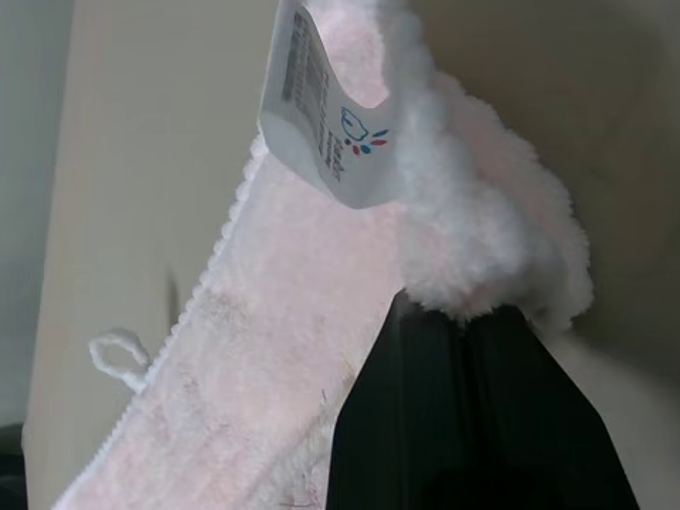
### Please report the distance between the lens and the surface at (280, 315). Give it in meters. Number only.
0.148

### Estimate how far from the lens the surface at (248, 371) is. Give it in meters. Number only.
0.165

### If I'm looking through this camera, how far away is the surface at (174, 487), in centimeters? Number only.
21.4

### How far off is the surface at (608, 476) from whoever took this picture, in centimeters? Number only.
5.9

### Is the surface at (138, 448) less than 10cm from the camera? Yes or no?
no

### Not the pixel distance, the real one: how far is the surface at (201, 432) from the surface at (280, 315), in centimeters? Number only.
6.8

